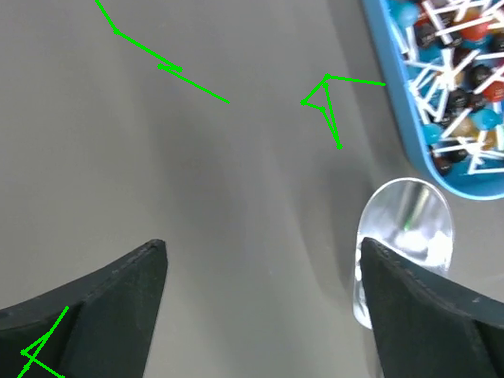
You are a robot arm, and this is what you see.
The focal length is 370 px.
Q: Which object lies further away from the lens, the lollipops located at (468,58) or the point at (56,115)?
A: point at (56,115)
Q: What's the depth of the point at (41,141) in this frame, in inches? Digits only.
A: 11.0
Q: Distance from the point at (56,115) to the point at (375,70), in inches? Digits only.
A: 9.1
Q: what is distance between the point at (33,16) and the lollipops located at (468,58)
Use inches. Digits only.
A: 11.4
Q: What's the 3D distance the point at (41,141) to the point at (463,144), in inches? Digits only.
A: 11.6
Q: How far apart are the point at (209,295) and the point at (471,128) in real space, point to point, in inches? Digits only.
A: 8.6
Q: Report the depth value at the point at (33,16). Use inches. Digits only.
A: 10.4
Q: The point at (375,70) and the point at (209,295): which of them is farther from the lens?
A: point at (209,295)
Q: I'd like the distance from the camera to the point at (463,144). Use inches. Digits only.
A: 9.1
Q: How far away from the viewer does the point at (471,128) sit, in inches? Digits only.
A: 9.2
